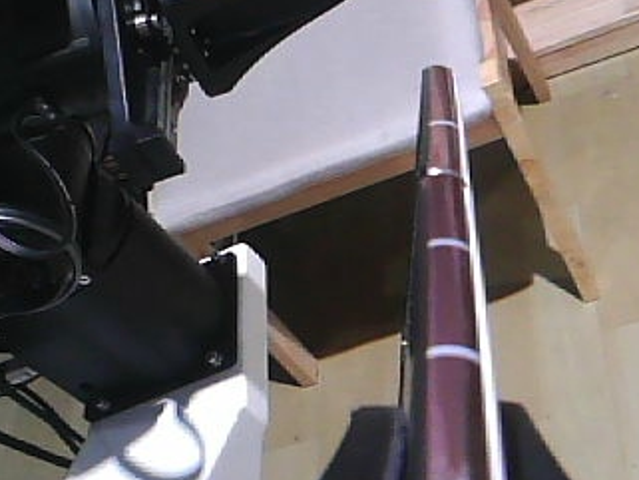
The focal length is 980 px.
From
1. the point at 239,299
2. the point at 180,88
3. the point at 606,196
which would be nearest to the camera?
the point at 180,88

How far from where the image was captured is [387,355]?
1.542m

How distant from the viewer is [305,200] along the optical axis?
1.235 meters

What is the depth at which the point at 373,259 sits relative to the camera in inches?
66.63

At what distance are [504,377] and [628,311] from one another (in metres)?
0.198

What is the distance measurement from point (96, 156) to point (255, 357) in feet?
0.497

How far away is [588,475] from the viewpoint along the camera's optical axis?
1233 mm

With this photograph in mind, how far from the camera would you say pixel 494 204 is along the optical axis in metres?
1.612

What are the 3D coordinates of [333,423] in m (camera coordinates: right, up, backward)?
(0.022, -0.280, -1.515)

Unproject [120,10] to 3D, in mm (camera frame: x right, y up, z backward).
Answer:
(-74, 86, -384)

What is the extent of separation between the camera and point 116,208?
1.487ft

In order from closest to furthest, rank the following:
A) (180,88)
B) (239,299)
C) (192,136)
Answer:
(180,88) → (239,299) → (192,136)

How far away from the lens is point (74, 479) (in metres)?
0.517

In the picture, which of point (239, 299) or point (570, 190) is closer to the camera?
point (239, 299)

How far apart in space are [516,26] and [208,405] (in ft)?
4.008

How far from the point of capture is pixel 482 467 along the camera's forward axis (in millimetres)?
94

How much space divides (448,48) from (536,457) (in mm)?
1142

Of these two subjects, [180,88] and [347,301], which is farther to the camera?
[347,301]

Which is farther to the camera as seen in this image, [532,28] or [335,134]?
[532,28]

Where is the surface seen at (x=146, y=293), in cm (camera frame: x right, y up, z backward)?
(-8.2, -2.6, -48.7)

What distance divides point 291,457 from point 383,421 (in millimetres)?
1438

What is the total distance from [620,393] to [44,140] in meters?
1.036

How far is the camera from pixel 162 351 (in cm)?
51.2
